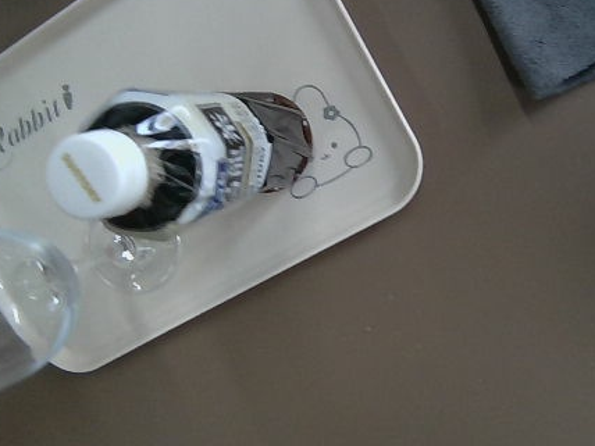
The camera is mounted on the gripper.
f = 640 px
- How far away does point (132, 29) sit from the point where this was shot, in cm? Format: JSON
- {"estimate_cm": 42.7}
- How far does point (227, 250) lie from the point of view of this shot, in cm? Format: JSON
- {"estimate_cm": 43.9}
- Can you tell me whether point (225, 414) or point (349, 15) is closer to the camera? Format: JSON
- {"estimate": "point (349, 15)"}
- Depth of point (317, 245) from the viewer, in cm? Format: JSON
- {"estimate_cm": 42.3}
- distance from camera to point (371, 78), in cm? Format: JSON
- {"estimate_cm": 39.5}
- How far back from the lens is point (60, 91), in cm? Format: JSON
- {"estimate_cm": 44.8}
